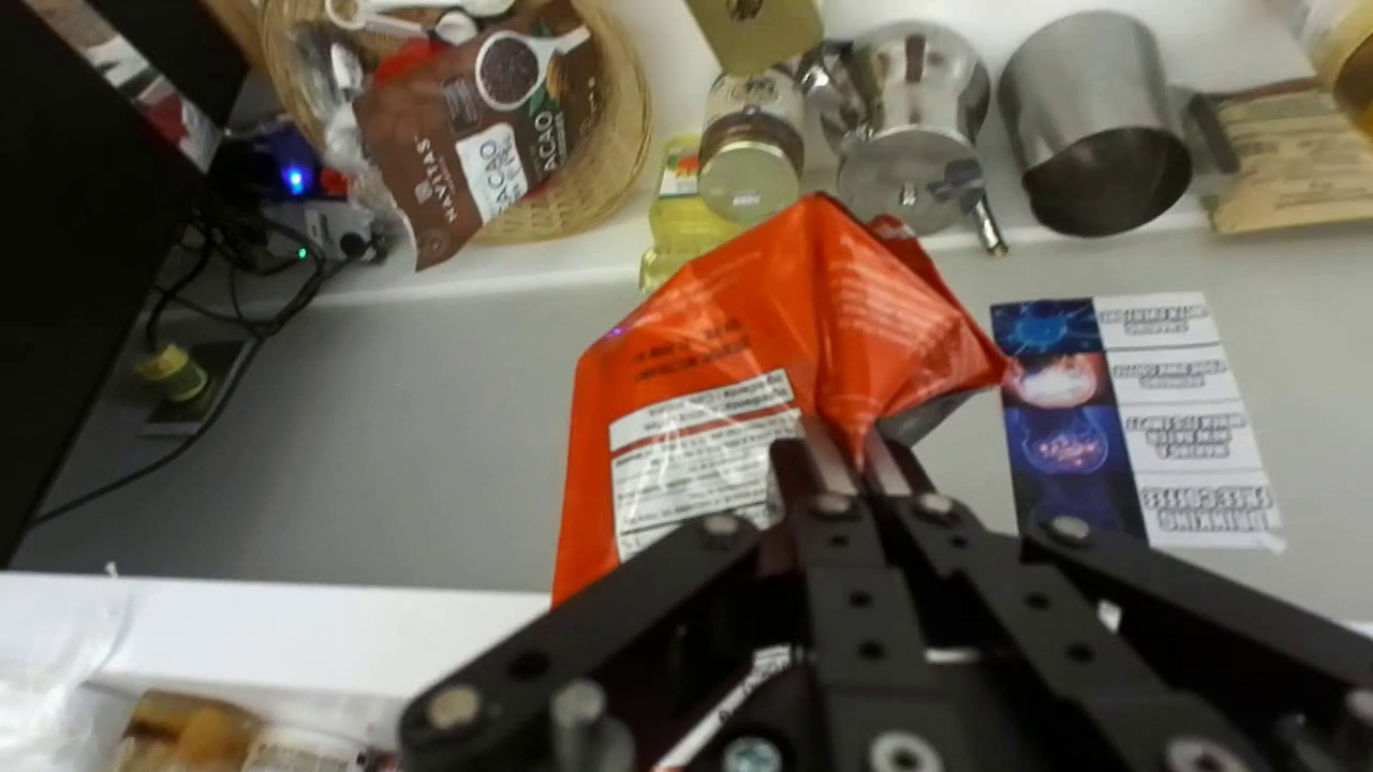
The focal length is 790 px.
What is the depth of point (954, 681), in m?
0.093
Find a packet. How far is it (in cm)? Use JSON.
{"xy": [474, 124], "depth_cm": 54.5}
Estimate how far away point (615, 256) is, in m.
0.686
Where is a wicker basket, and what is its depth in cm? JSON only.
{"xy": [588, 189], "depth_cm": 66.2}
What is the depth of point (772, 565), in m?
0.123
